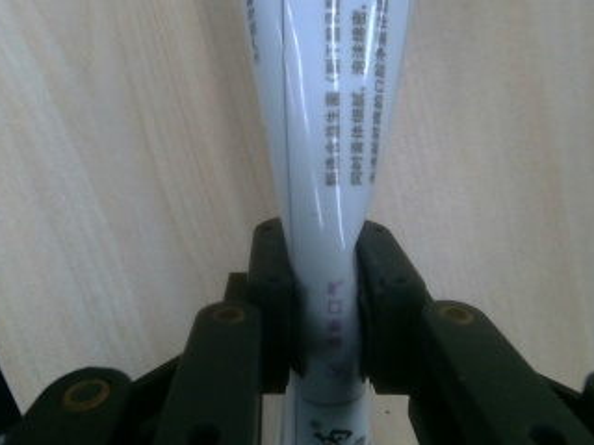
(1) Of the white toothpaste tube at (333, 139) and the surface at (528, 310), which is a longer way from the camera?
Solution: surface at (528, 310)
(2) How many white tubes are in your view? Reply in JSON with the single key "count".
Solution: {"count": 1}
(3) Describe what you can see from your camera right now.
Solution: A white tube with printed Chinese characters is held between two dark gripper fingers. Behind it is a pale surface with a wood-grain pattern.
(4) Between the surface at (487, 184) and the white toothpaste tube at (333, 139), how far is it (mm)? Leave out the unit.
Solution: 77
(5) Could you estimate how far the surface at (129, 147) is from the camera (mm)? Leave out the unit.
Solution: 118
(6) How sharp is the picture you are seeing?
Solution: It is somewhat soft and grainy, so the small print is hard to read.
(7) For my depth test, please say which of the surface at (587, 401) and the surface at (570, 114) is the farther object.
Solution: surface at (570, 114)
